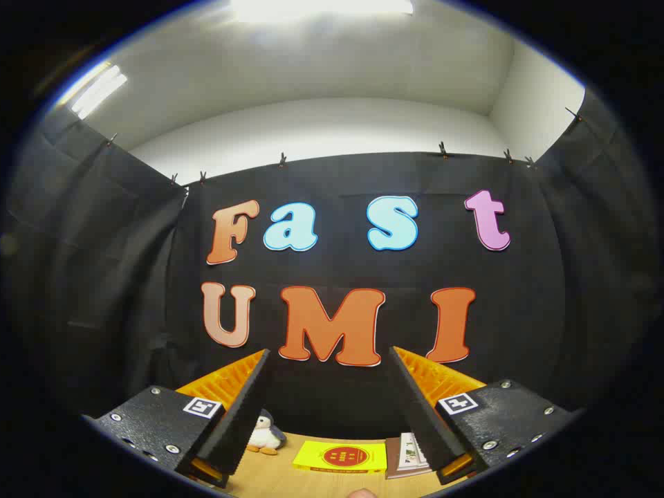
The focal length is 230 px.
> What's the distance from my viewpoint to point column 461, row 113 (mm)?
The camera is 1442 millimeters from point column 461, row 113.
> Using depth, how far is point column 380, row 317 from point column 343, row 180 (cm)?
I'd say 62.0 centimeters.
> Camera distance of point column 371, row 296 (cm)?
I'd estimate 70.0 centimeters.
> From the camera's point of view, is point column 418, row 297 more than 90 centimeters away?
no
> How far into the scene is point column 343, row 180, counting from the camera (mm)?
Its depth is about 895 millimeters.
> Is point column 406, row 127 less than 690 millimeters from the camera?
no
